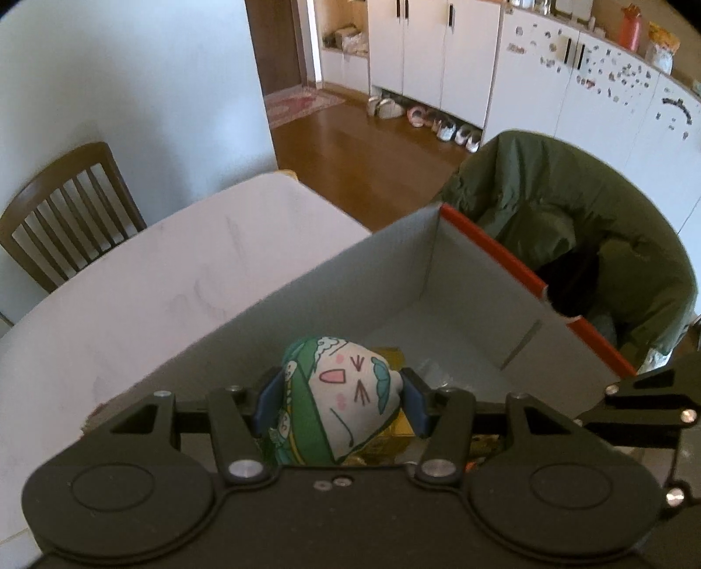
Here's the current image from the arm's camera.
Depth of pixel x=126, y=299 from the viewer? Approximately 319 mm.
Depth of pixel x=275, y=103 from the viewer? Approximately 2328 mm.
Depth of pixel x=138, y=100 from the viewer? Approximately 711 mm.
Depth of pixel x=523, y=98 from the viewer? Approximately 1253 mm.
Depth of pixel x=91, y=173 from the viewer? Approximately 676 mm.
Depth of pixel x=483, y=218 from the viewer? Approximately 565 mm.
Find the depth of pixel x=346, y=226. Approximately 359 mm.
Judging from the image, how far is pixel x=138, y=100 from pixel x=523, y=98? Approximately 1689 mm.
